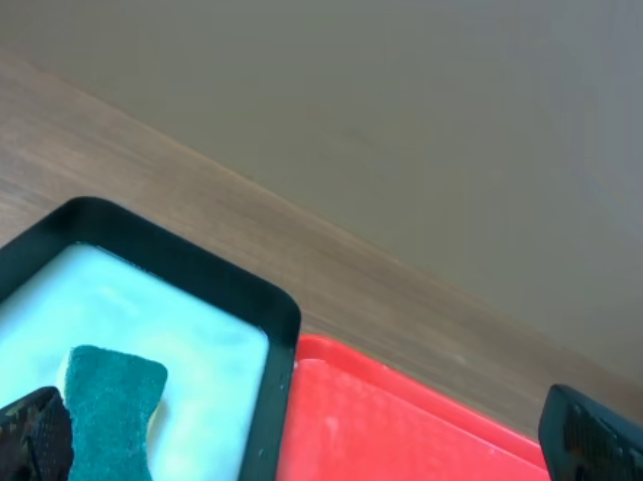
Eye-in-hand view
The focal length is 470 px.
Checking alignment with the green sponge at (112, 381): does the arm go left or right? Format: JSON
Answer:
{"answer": "left"}
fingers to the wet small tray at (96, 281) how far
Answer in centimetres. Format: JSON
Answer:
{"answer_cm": 28.0}
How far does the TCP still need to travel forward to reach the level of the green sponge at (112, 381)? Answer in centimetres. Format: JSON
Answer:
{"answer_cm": 11.7}
